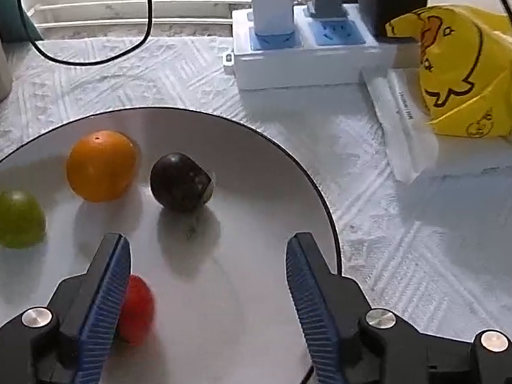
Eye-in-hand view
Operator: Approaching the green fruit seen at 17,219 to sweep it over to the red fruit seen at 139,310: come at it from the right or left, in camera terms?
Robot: left
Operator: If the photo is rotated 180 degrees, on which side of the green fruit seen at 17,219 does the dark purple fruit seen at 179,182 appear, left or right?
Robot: left
